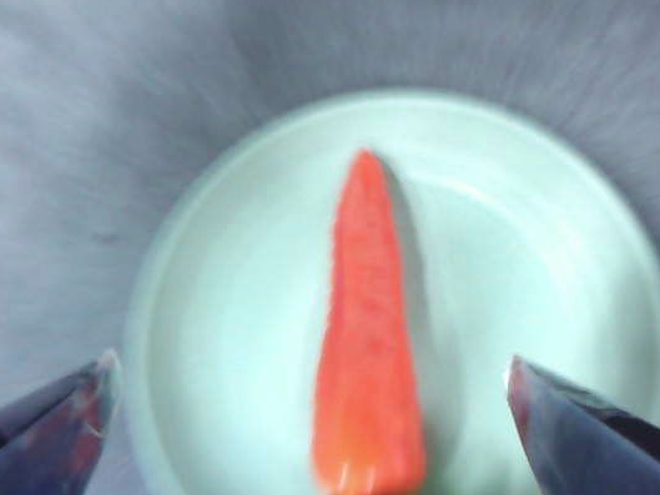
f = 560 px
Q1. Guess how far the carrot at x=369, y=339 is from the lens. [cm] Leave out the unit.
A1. 19.6

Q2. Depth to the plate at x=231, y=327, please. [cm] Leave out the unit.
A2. 24.6

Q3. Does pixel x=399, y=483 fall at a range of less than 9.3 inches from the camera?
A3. Yes

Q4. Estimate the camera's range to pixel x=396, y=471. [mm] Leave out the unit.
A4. 182

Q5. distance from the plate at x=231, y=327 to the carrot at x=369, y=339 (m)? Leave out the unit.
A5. 0.076

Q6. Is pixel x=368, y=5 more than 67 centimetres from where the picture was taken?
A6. No

